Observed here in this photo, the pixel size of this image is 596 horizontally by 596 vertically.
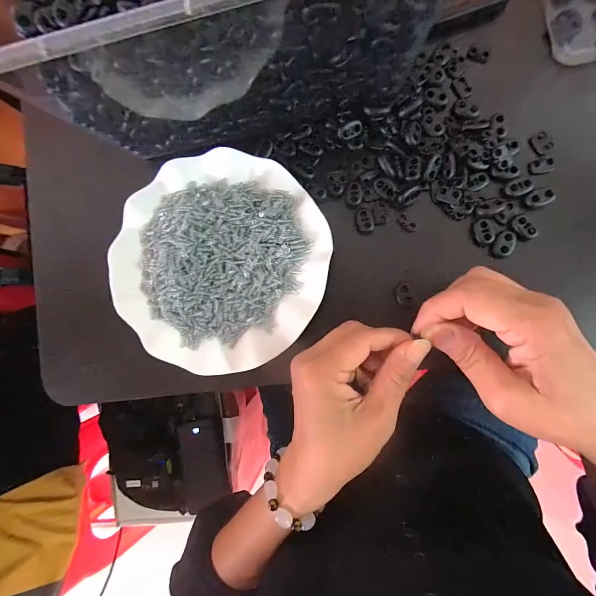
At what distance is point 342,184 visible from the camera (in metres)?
0.274

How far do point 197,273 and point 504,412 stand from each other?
234 mm

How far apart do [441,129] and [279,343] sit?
0.217 metres

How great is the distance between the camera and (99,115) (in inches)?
9.08

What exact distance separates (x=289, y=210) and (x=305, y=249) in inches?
1.41

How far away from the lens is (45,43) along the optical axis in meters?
0.156

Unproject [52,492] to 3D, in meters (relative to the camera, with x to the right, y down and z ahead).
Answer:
(-0.421, 0.333, 0.547)

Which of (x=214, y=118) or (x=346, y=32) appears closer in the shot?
(x=346, y=32)

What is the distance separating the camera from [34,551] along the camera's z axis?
50.5 centimetres

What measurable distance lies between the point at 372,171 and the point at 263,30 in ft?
0.424

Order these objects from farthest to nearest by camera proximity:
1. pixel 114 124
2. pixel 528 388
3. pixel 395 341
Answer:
pixel 114 124 > pixel 395 341 > pixel 528 388

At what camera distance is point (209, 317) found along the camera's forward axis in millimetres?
271

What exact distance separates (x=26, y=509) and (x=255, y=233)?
61.5 centimetres

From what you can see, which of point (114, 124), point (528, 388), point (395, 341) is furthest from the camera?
point (114, 124)

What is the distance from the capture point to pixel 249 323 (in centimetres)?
26.6

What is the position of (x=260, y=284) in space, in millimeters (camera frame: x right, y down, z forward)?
(-31, -11, 266)

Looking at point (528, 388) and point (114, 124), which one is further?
point (114, 124)

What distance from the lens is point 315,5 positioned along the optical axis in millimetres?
170

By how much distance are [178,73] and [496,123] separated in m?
0.241

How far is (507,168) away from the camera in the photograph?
252mm

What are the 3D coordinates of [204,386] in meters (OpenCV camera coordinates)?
(-0.174, 0.163, 0.590)

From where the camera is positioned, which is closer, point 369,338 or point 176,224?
point 369,338

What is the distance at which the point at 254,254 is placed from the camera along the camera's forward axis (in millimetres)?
262
